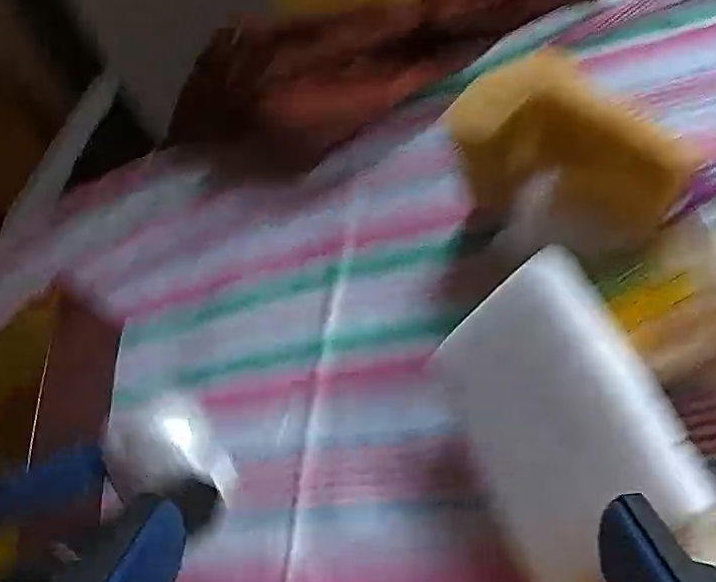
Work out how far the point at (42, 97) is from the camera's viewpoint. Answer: 56.4 in
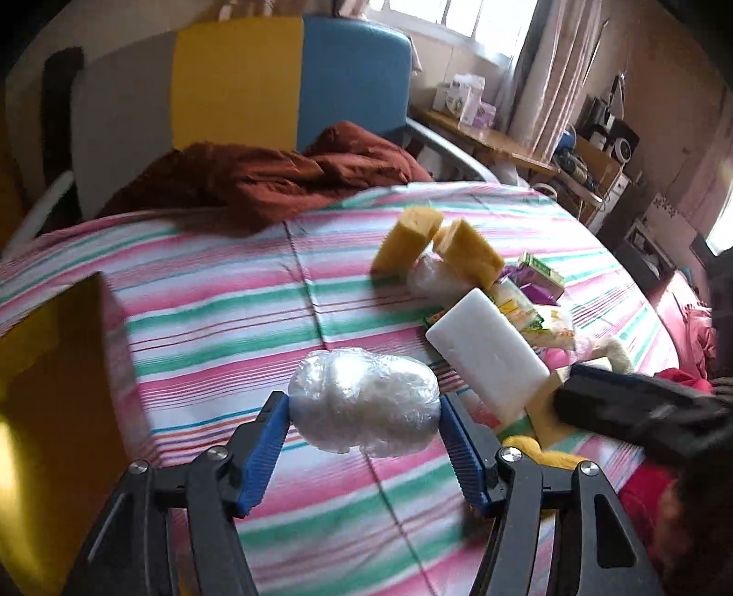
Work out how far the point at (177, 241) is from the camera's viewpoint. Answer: 10.4 in
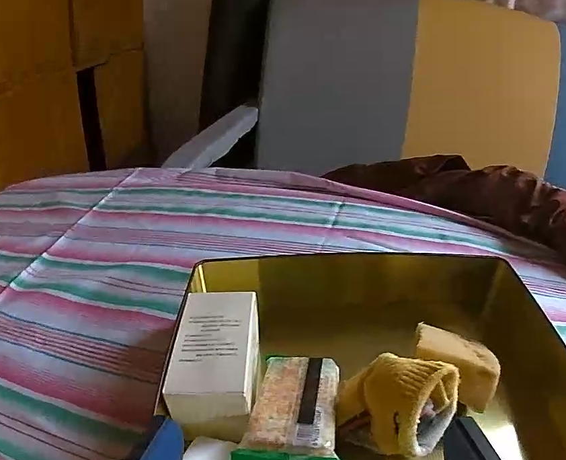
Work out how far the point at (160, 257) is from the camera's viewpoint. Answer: 17.1 in
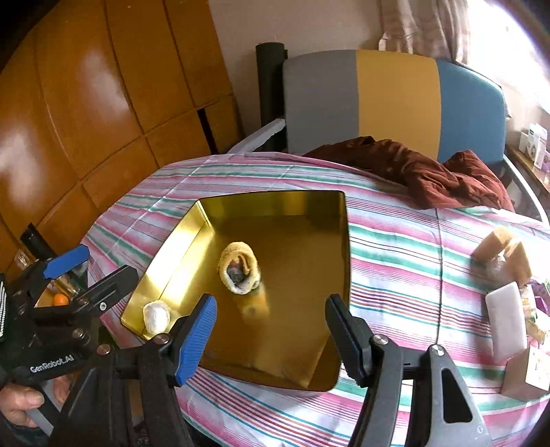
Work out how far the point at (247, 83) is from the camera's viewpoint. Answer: 44.3 in
